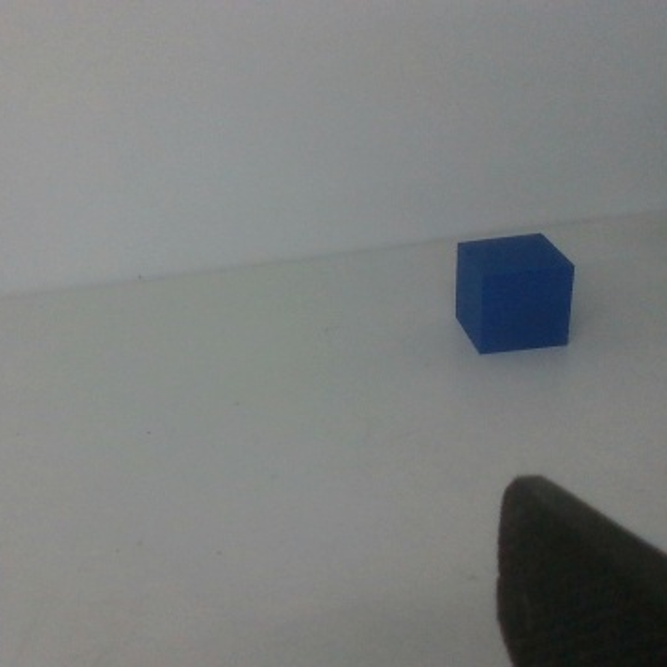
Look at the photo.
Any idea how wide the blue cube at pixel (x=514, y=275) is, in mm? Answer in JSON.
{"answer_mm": 67}
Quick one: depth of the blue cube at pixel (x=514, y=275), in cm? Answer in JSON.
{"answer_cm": 47}
